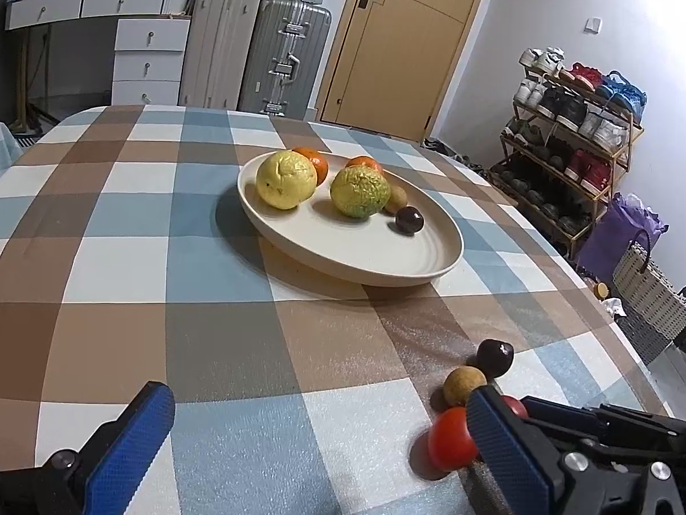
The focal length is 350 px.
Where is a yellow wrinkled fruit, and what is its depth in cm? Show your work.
Position in the image: (286, 177)
Edges: (260, 195), (312, 162)
Apparent span = sqrt((312 - 260)^2 + (195 - 162)^2) = 62 px
Actual span: about 4.9 cm
Distance from the camera = focal length * actual span / apparent span = 350 * 4.9 / 62 = 27.7 cm
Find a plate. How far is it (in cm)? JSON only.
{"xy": [364, 251], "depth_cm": 27.5}
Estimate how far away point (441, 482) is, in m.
0.146
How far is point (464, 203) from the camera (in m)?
0.442
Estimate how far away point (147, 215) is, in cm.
24.3
